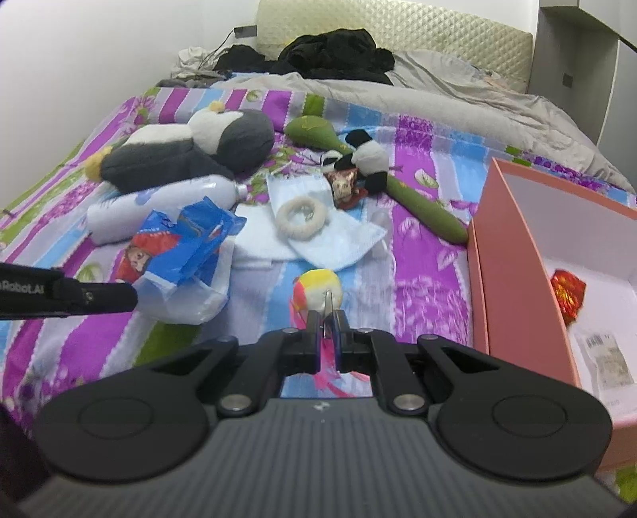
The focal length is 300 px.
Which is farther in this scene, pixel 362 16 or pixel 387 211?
pixel 362 16

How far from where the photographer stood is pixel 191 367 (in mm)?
79

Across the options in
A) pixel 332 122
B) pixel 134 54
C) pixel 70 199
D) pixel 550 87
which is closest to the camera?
pixel 70 199

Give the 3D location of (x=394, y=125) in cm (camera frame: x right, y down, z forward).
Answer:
(15.8, -27.2, 59.5)

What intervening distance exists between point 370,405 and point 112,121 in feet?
3.37

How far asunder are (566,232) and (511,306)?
0.782 ft

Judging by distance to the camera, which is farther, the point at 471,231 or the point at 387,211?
the point at 387,211

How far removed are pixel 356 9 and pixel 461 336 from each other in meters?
1.97

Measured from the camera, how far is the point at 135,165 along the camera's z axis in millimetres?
350

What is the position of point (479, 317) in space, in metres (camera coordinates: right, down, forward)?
(0.143, 0.062, 0.236)

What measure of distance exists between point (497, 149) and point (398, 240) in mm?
415

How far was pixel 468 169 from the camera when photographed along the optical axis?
516mm

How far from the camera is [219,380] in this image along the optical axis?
75 mm

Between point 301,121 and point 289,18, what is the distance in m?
1.55

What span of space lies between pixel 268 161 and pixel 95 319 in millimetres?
370

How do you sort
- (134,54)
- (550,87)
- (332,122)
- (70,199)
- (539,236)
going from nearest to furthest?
(539,236)
(70,199)
(332,122)
(134,54)
(550,87)

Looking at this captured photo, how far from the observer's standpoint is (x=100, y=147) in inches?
25.05

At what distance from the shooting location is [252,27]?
63.57 inches

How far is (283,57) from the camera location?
3.256 ft

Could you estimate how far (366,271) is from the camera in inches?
12.36

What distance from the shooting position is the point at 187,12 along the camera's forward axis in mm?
1359

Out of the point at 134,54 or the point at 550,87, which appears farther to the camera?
the point at 550,87

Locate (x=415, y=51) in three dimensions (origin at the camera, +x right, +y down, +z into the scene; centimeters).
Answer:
(36.2, -77.2, 92.6)
